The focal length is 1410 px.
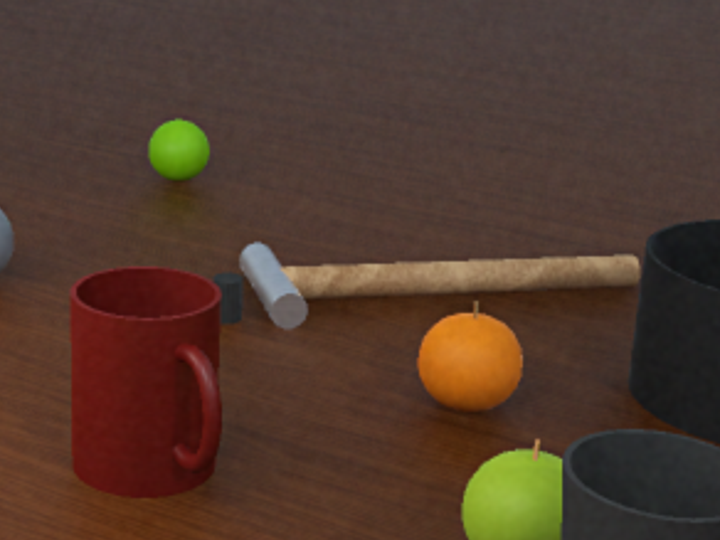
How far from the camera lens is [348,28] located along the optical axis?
6.989ft

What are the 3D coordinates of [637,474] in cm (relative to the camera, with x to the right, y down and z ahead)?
(12.1, 9.1, 62.9)

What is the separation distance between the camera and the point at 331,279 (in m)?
1.044

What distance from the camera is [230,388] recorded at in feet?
2.941

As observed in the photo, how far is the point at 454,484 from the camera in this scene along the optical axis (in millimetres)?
797

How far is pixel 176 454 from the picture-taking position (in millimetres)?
747

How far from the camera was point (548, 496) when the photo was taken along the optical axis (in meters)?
0.682

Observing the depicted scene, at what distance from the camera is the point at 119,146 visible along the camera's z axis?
142.9cm

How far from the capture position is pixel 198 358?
716 millimetres

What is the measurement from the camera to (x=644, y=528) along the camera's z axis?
55.5cm

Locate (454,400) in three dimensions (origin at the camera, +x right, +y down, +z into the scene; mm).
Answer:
(58, 81, 868)

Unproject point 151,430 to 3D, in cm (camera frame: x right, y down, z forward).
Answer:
(-11.1, 8.6, 74.1)
